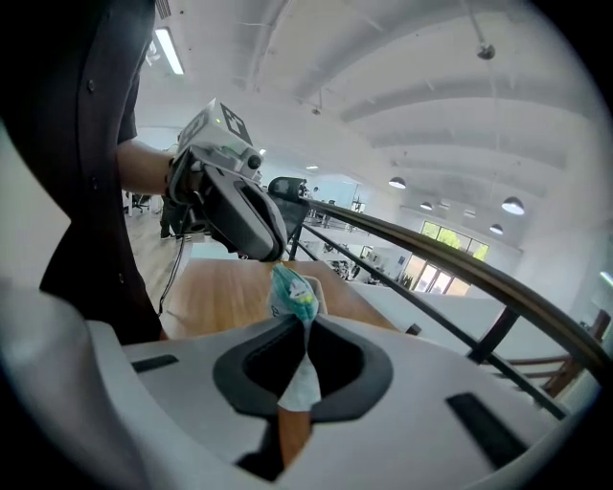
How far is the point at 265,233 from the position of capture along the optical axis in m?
0.110

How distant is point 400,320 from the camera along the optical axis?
1.670 meters

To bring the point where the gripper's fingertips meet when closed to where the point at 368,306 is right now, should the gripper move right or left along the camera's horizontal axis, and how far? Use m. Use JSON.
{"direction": "right", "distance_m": 0.226}

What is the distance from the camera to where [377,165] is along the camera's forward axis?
489.0cm

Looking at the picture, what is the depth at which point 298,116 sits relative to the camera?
3337 millimetres

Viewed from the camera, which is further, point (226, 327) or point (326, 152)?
point (326, 152)

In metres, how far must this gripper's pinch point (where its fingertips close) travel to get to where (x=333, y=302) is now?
0.382

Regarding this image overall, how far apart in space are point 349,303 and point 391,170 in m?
6.618

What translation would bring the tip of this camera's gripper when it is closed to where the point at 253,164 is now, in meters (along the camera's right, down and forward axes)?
(-0.057, -0.146, 0.050)

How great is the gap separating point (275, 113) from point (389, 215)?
593.3cm

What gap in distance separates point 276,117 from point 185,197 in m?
4.643

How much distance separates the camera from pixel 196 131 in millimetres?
98

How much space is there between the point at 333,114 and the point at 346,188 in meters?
2.815

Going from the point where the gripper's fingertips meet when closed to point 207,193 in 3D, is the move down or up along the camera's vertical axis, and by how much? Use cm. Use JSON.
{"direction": "up", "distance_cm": 9.4}

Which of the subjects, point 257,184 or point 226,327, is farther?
point 226,327

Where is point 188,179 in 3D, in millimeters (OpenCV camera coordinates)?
(-117, -61, 112)

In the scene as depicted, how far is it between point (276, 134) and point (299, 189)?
3.857m

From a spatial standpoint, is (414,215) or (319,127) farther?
(414,215)

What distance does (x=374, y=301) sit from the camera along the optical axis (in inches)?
80.97

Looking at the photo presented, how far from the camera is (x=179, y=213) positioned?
0.138 m

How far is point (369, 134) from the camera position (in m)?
3.907

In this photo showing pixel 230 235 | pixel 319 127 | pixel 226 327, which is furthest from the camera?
pixel 319 127

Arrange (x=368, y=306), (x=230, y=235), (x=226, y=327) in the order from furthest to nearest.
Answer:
(x=368, y=306), (x=226, y=327), (x=230, y=235)

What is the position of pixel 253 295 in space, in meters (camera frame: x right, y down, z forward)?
(-0.154, 0.158, 0.386)

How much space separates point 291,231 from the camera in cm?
97.1

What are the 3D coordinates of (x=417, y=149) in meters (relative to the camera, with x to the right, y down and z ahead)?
(3.419, -2.818, 3.335)

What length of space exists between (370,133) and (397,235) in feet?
16.868
